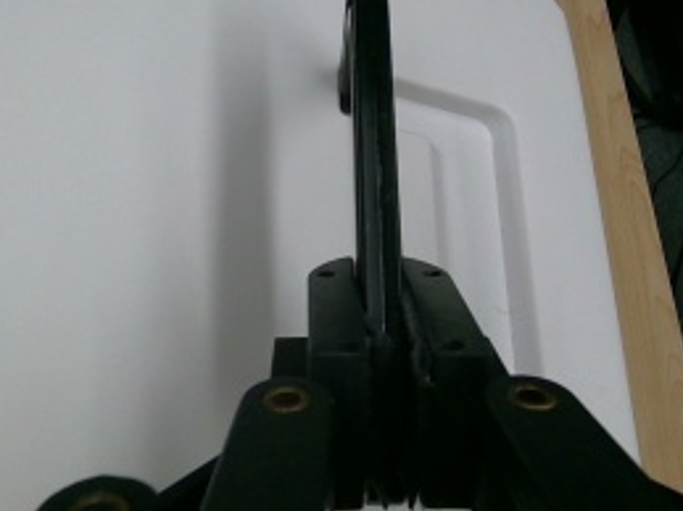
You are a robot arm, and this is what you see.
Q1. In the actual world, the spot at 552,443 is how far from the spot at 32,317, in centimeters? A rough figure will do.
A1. My estimate is 13 cm.

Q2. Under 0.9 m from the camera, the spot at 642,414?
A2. yes

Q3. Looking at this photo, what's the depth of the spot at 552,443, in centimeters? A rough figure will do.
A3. 6 cm from the camera.

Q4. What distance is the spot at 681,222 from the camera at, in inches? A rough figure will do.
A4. About 55 in.

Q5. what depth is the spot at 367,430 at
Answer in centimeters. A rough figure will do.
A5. About 8 cm.

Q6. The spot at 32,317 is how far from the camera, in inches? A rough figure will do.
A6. About 6 in from the camera.

